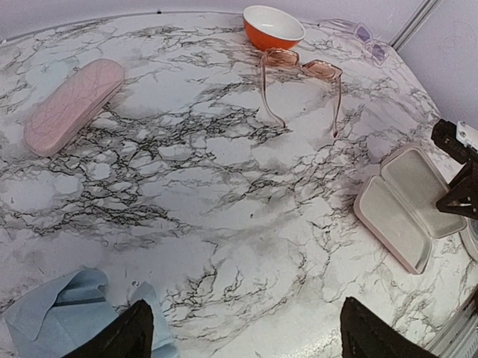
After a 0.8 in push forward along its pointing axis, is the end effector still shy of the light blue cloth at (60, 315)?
Yes
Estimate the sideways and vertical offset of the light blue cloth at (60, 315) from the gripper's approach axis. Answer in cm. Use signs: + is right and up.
[-17.6, -10.0]
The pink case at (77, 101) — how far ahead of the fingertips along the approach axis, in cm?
19.8
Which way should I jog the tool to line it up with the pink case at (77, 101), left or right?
left
